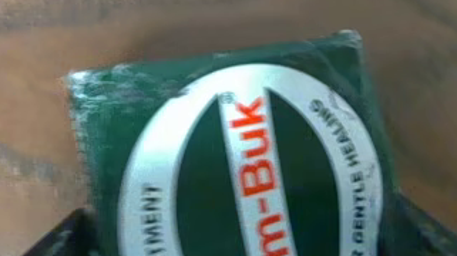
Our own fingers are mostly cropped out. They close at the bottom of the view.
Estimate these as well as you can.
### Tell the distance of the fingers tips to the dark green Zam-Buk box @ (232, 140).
0.027 metres

